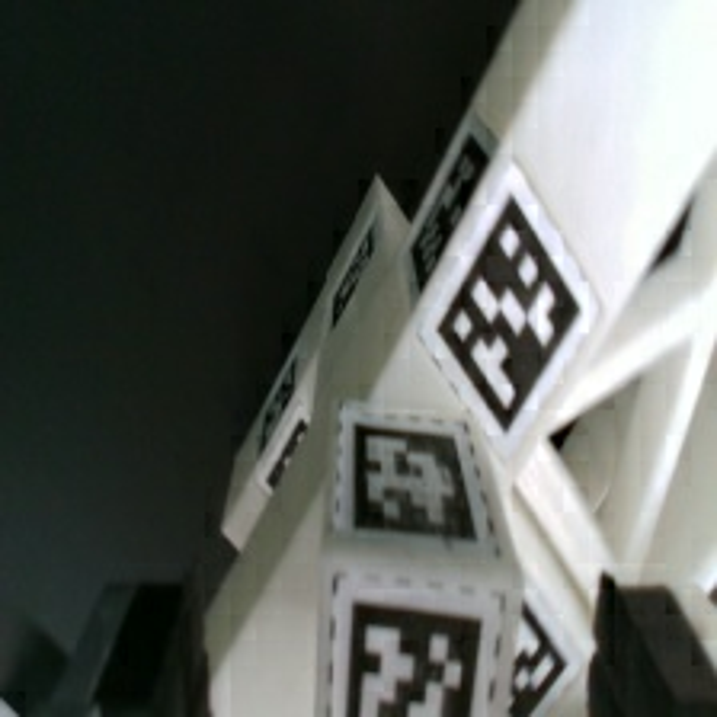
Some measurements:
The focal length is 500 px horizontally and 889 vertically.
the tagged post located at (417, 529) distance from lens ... 3 inches
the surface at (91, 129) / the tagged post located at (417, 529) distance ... 7 inches
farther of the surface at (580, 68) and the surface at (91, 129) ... The surface at (91, 129)
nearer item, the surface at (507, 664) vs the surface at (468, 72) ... The surface at (507, 664)
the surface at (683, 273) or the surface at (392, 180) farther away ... The surface at (392, 180)
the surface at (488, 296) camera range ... 4 inches
